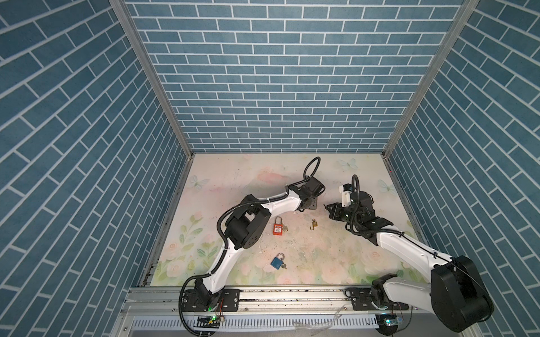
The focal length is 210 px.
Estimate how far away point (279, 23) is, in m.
0.76
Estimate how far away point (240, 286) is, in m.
0.80
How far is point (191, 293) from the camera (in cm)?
76.1
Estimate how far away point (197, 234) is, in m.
0.91
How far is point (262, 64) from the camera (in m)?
0.88
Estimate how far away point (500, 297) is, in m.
0.63
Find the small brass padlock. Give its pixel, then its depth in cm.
(314, 223), 94.2 cm
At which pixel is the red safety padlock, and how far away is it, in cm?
(278, 227), 91.7 cm
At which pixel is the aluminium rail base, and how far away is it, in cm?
(145, 312), 73.2 cm
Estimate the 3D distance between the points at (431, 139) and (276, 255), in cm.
83.9
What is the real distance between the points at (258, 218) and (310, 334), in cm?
46.8
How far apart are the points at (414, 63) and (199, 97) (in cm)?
97.1
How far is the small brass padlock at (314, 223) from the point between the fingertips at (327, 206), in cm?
11.6
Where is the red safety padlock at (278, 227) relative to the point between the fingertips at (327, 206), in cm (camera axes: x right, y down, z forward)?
-21.0, 10.1, 3.5
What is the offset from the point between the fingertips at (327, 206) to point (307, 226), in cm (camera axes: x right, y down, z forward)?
-7.6, 10.1, 5.9
